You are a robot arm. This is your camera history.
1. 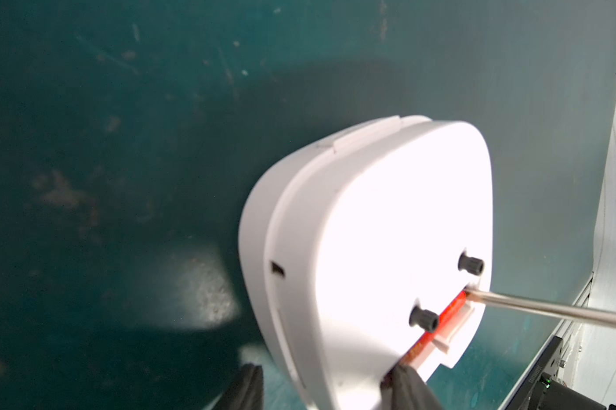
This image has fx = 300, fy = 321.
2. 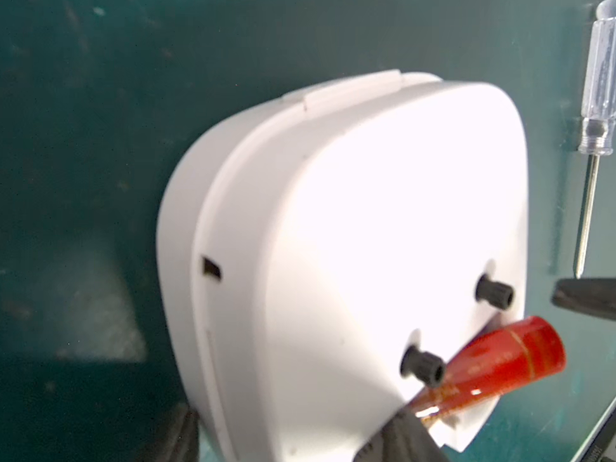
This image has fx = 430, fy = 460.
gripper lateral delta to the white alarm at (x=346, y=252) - Right 1.0 cm.
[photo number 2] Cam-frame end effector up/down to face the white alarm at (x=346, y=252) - Up.
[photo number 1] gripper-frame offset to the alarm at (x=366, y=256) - Right 0.9 cm, then up 4.7 cm, then back 0.2 cm.
